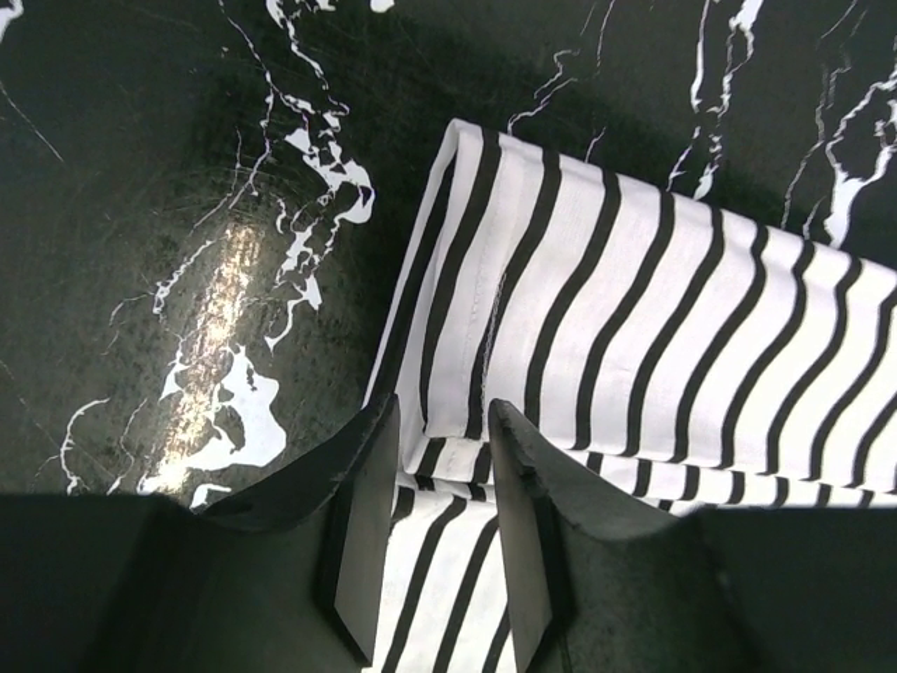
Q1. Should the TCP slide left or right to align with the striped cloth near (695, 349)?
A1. right

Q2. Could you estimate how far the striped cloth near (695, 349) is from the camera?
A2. 7.1 in

